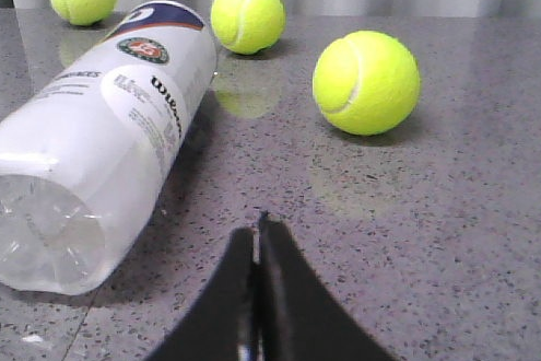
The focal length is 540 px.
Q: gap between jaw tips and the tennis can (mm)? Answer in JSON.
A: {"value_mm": 110}
